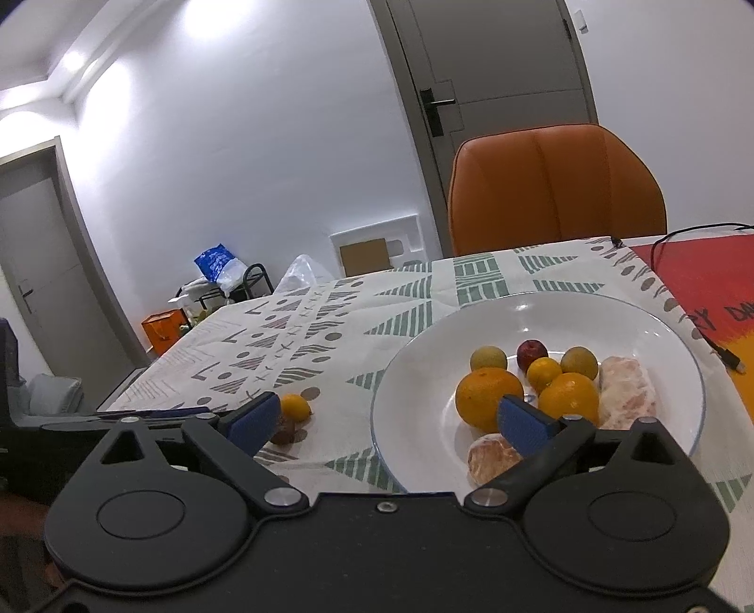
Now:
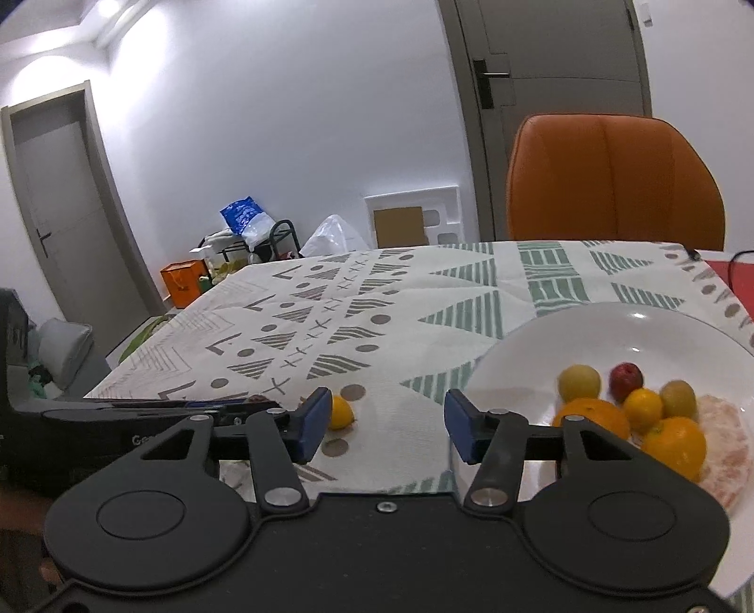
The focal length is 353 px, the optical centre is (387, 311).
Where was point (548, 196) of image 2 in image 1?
[487, 213]
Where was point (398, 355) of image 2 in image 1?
[346, 361]
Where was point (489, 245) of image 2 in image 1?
[428, 265]
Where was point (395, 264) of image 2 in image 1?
[347, 291]
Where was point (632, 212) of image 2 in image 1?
[572, 216]
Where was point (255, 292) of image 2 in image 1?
[229, 328]
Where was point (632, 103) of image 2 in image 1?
[577, 111]
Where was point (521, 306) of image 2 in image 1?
[449, 310]
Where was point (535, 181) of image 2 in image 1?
[473, 201]
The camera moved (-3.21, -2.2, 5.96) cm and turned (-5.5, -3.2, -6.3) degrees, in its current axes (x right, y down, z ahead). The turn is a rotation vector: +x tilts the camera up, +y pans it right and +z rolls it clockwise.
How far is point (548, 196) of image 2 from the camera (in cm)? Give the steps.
Same point in image 1: (487, 213)
Lens distortion: too large to triangulate
Depth by eye ≈ 54.5 cm
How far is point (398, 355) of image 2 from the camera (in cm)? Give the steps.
Same point in image 1: (346, 361)
Lens distortion: small
Without the rotation = (346, 361) rotated by (5.5, 3.2, 6.3) degrees = (363, 323)
Disparity in x = 363 - 398 = -35 px
Pixels from centre = 363 - 387 = -24 px
Depth = (focal length · move right - pixels from centre · move ahead) / disparity = (353 · (-3.21) - (-24) · 5.96) / (-35) = (-1133.13 - (-143.04)) / (-35) = -990.09 / (-35) = 28.3 cm
